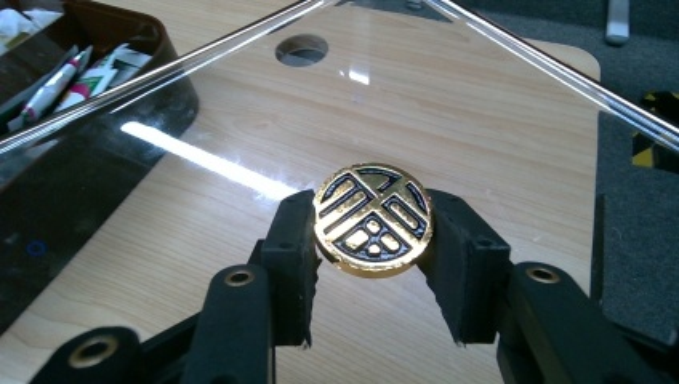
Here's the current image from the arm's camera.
Point to a round gold-and-black knob.
column 372, row 220

